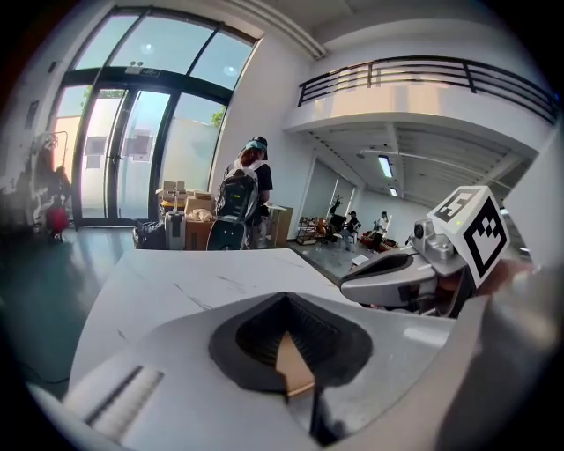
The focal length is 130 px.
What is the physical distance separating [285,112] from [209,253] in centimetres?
298.9

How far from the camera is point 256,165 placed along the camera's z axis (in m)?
1.029

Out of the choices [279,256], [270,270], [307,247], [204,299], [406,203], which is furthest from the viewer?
[406,203]

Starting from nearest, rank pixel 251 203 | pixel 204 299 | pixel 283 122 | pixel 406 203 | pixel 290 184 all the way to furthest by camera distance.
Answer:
pixel 204 299, pixel 251 203, pixel 283 122, pixel 290 184, pixel 406 203

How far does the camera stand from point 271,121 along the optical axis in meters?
2.128

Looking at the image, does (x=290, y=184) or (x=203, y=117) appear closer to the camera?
(x=203, y=117)

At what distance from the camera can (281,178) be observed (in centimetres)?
273.4

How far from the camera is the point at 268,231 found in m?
2.770

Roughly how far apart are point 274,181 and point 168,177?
1.944 m

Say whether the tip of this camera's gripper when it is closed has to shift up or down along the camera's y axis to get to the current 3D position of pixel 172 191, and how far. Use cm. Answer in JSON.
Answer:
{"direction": "up", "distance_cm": 48.8}

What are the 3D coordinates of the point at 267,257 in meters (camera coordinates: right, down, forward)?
(-0.068, 0.124, 0.536)

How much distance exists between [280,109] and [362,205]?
4.884 m

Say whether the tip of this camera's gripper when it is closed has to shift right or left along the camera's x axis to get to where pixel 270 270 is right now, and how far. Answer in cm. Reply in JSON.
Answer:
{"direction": "left", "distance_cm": 5.4}

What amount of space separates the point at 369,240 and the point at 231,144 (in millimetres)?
5264

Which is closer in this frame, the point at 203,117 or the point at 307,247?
the point at 203,117

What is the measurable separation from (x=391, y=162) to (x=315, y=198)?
7.320 feet

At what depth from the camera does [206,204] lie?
174.1cm

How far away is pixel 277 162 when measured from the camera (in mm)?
2535

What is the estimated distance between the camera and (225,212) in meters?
1.021

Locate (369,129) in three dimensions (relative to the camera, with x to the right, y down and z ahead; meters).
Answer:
(1.455, -1.679, 1.716)

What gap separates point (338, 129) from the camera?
2.090 meters

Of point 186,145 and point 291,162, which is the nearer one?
point 186,145

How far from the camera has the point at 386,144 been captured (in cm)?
193.0

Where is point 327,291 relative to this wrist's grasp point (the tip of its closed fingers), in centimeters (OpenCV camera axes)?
(13.9, 16.3, 30.4)

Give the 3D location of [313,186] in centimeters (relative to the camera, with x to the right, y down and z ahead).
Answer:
(81.5, -115.3, 356.4)

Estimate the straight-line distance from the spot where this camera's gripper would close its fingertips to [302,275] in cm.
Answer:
39.3

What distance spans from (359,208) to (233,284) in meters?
6.123
